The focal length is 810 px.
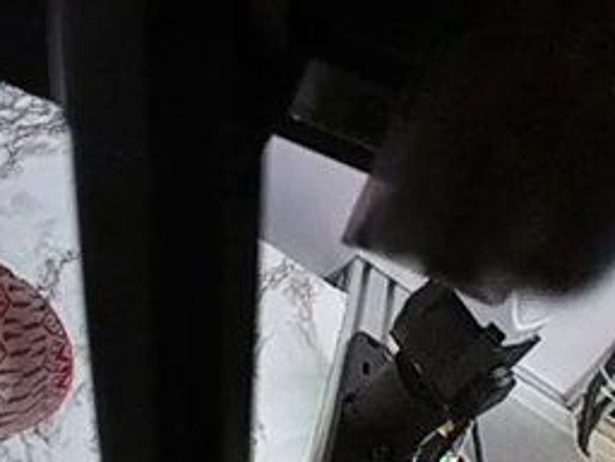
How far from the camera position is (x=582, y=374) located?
2.632 ft

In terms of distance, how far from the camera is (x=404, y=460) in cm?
56.7

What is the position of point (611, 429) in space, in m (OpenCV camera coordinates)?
(0.331, 0.215, 0.825)

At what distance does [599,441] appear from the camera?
2.576 feet

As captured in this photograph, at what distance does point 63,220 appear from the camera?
56.4 centimetres

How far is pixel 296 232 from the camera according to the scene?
77.4 centimetres

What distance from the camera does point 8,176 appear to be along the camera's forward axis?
561 mm

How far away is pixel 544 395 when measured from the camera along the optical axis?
2.596 feet

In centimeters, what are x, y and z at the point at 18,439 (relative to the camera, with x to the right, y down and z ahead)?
(-15.2, 11.5, 40.8)

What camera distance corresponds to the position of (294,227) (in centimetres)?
77.3

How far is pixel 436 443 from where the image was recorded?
618 mm

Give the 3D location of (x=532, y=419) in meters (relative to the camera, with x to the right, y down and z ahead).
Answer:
(0.215, 0.179, 0.742)
